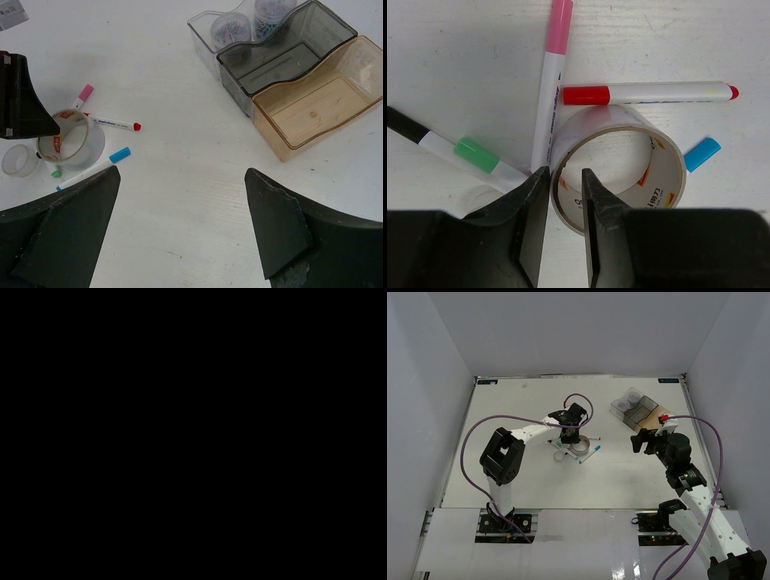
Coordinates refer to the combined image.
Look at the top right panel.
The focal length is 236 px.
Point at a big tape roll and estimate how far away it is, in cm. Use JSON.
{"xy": [659, 189], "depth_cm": 16.9}
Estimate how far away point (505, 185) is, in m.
0.18
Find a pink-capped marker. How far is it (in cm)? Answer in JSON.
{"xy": [557, 27], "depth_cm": 13.9}
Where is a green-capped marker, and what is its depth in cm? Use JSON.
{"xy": [477, 156], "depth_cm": 16.4}
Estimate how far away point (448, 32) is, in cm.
14.1
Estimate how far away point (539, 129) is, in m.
0.17
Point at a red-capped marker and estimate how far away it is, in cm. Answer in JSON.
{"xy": [644, 94], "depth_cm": 16.4}
